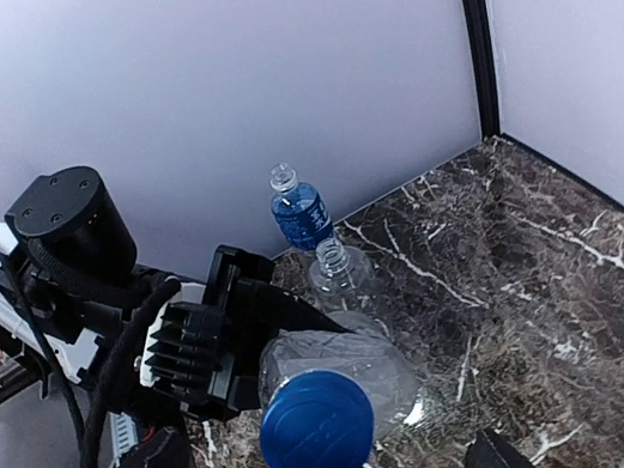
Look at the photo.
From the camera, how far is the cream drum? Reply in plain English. There isn't a cream drum in this view.
Where in the image can you see a blue-labelled bottle? (303,214)
What's the distance from my viewpoint to pixel (300,190)? Reply in plain English. I'd estimate 0.497 meters.
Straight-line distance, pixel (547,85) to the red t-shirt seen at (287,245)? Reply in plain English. This photo doesn't show any red t-shirt.
